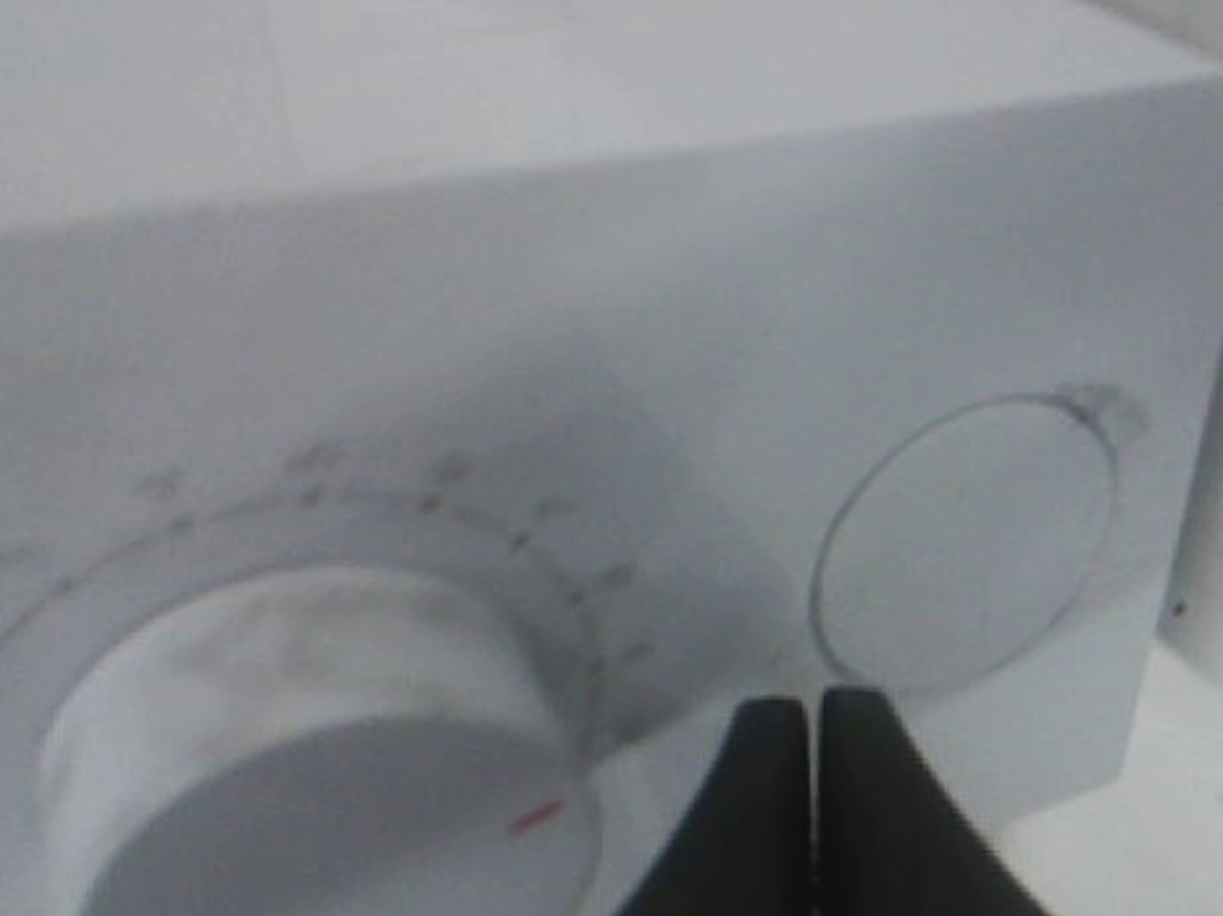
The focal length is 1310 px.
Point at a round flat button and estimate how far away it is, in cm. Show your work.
Pixel: (966, 546)
Edges: (851, 676), (1080, 414)
Apparent span = √((1080 − 851)² + (676 − 414)²) = 348 px
Real span ≈ 3.2 cm
Depth = focal length × real span / apparent span = 1310 × 3.2 / 348 = 12.0 cm
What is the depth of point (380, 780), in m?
0.087
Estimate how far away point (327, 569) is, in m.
0.093
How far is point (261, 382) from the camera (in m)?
0.084
